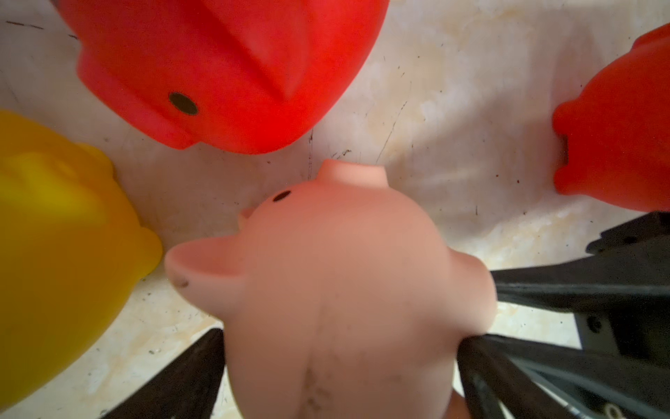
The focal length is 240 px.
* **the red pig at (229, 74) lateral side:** left
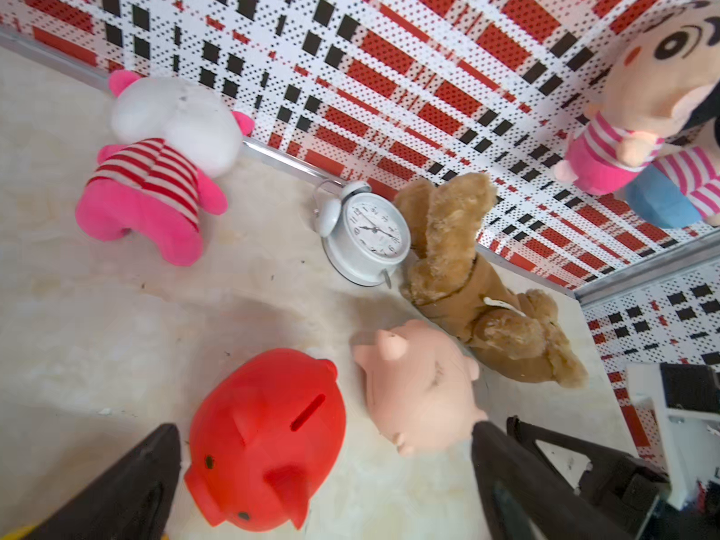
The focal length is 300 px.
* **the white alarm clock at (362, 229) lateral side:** right
